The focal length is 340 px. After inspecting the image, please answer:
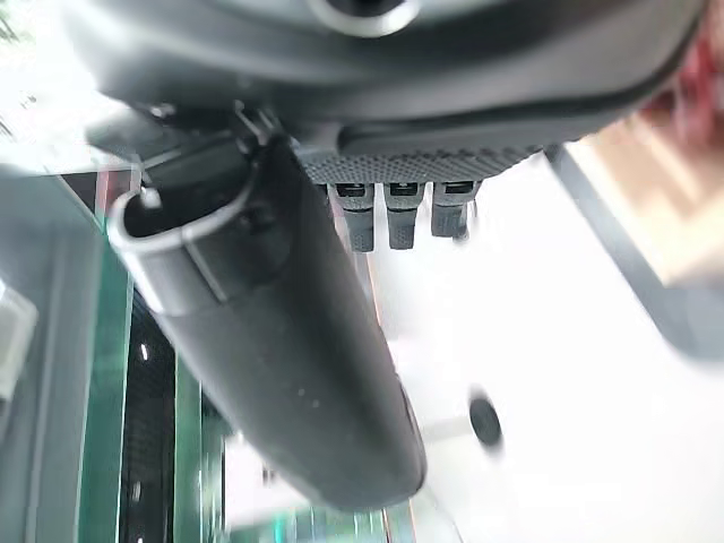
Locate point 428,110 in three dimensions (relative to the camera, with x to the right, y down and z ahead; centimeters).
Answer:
(1.0, -2.4, 4.9)

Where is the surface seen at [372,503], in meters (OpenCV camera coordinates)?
(0.003, 0.063, 0.094)

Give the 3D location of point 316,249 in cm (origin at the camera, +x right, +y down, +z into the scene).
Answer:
(-0.8, -0.6, 6.3)

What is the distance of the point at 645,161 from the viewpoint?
0.849ft

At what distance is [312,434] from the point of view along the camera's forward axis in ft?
0.247

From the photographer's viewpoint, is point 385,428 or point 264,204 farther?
point 385,428

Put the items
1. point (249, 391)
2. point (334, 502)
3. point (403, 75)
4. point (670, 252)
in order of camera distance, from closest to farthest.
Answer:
point (403, 75) → point (249, 391) → point (334, 502) → point (670, 252)

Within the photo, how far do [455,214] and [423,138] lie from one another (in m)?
0.104

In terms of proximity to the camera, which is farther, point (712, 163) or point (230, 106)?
point (712, 163)

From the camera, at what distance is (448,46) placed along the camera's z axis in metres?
0.042

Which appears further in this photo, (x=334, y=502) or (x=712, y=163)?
(x=712, y=163)

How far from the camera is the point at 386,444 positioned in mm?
88

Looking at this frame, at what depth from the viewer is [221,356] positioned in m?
0.063

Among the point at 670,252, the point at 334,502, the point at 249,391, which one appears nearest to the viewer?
the point at 249,391

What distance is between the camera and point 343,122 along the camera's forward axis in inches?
2.05

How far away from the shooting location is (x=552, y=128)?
0.053 m

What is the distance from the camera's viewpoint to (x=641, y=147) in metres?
0.266

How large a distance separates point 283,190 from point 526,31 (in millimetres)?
39

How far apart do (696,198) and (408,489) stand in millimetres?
280

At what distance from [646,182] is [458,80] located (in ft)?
0.923

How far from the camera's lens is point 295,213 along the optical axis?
0.193 ft
